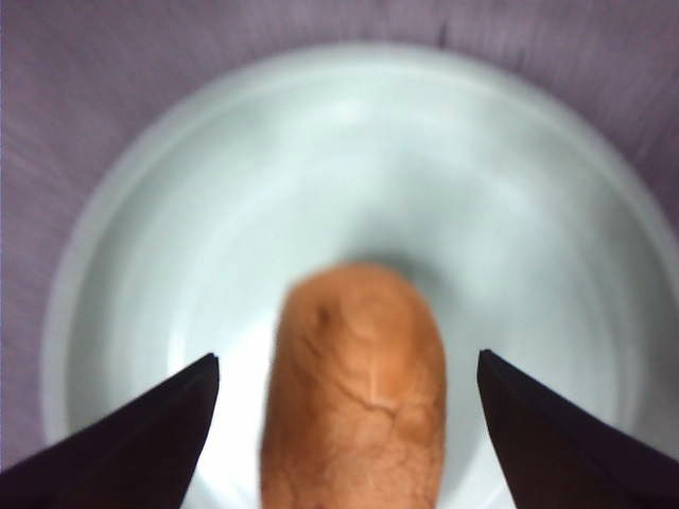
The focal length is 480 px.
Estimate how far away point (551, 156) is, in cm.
15.3
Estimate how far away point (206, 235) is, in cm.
16.8
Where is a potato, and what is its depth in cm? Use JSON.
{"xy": [355, 393], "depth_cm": 11.7}
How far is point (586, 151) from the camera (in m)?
0.15
